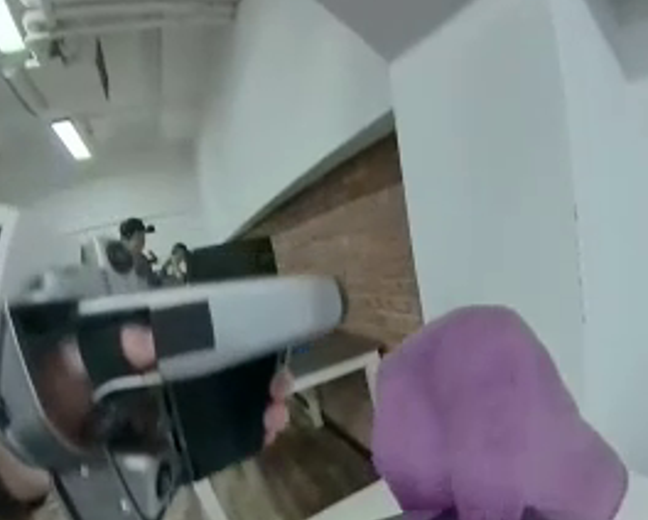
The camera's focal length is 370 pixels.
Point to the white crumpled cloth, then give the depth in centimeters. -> white crumpled cloth not visible
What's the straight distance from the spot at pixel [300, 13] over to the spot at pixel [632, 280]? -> 146.7 cm
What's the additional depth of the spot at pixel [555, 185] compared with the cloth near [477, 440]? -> 32.5 cm
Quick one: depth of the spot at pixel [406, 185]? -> 76.0 cm
